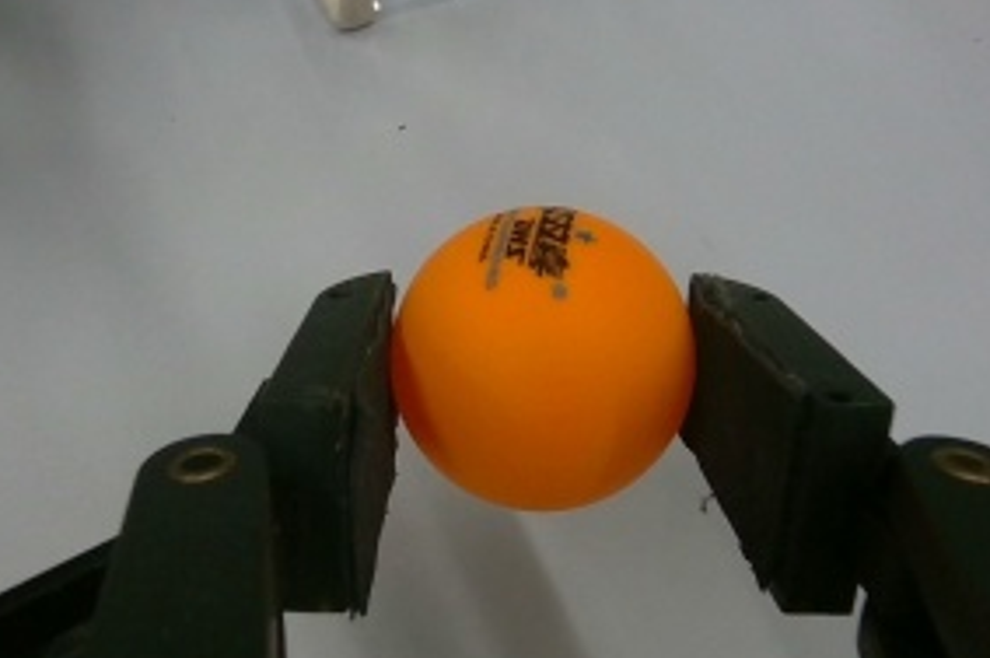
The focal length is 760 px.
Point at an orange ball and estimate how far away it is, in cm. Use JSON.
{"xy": [543, 348], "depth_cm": 7.2}
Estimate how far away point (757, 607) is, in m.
0.140
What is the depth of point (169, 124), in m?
0.189
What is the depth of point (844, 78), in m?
0.207
